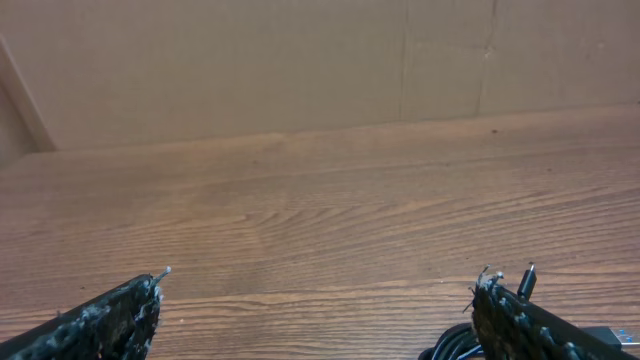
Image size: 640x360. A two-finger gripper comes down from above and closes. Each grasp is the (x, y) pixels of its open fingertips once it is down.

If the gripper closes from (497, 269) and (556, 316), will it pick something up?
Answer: Yes

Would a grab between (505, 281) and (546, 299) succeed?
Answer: Yes

